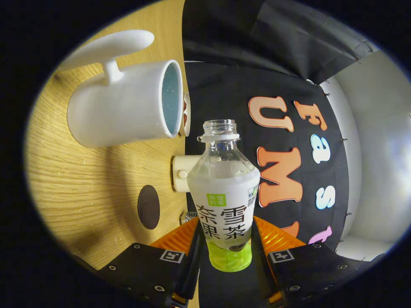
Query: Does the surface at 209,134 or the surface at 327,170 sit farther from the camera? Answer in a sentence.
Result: Depth comparison of the surface at 209,134 and the surface at 327,170: the farther is the surface at 327,170.
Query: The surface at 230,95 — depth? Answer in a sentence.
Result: The range from the camera to the surface at 230,95 is 64.3 cm.
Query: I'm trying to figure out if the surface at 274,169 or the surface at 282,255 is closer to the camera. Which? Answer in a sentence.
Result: Of the two, the surface at 274,169 and the surface at 282,255, the one nearest the camera is the surface at 282,255.
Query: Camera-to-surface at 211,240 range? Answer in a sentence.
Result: The image puts the surface at 211,240 at a depth of 10.6 cm.
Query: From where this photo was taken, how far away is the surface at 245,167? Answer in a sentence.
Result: The distance between the lens and the surface at 245,167 is 9.0 cm.
